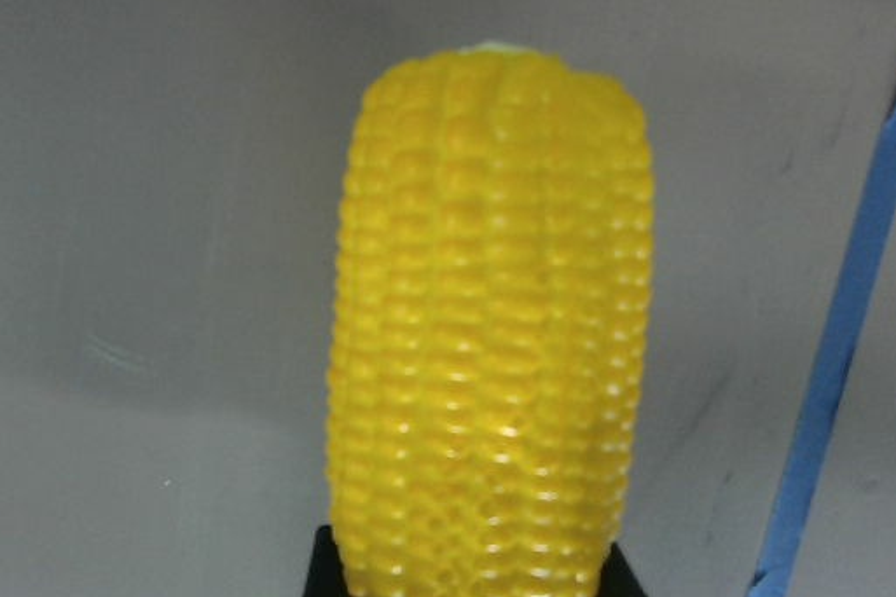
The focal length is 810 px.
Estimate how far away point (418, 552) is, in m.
0.121
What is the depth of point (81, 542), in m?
0.209
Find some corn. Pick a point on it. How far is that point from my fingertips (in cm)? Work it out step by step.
Where the fingertips would meet: pixel (458, 572), depth ≈ 16.0 cm
Corn: pixel (493, 260), depth ≈ 11.6 cm
Ahead = object depth - fingertip depth = 11.6 - 16.0 = -4.4 cm
Right of the fingertips ≈ 0.2 cm
Down from the fingertips ≈ -6.1 cm
Distance = sqrt(ahead^2 + right^2 + down^2) = sqrt((-4.4)^2 + 0.2^2 + (-6.1)^2) = 7.5 cm
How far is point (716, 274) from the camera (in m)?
0.206
